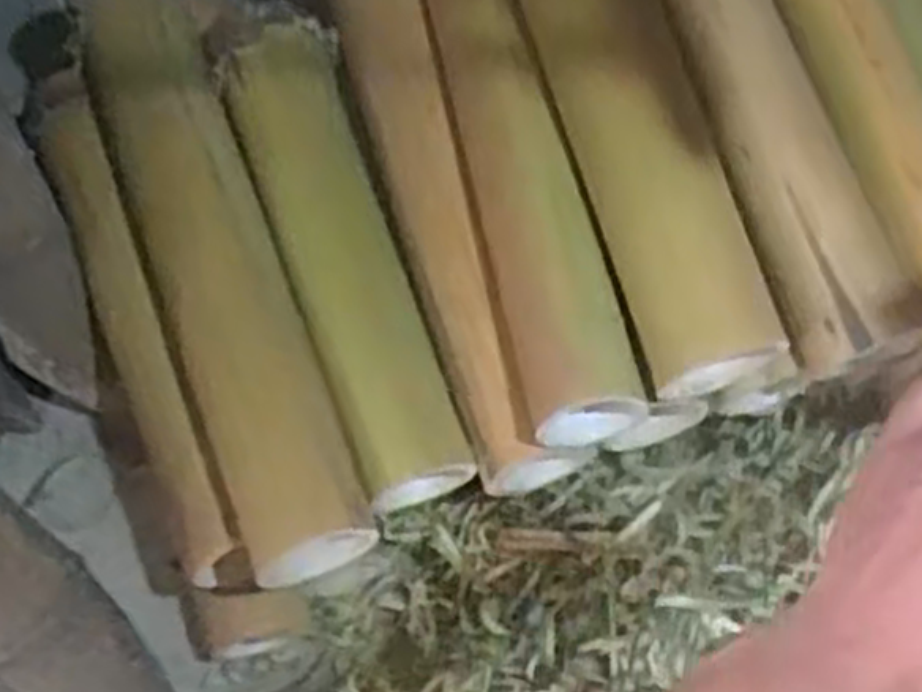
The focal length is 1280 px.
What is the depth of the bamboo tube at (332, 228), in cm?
78.9
